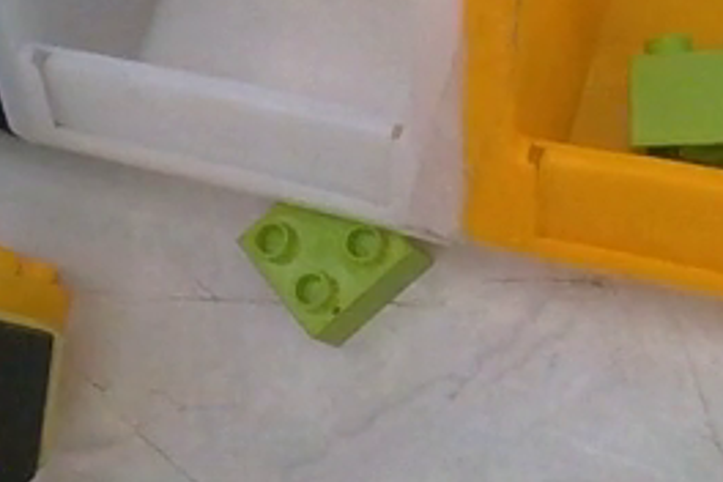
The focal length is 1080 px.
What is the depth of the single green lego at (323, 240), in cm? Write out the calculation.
Physical size ≈ 3.2 cm
Edge pixels: (292, 204), (382, 307)
Apparent size = √((382 - 292)² + (307 - 204)²) = 137 px
Distance = focal length · physical size / apparent size = 1080 · 3.2 / 137 = 25.2 cm
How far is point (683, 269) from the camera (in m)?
0.206
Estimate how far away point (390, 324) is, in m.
0.261
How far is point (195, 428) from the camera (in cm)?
27.3
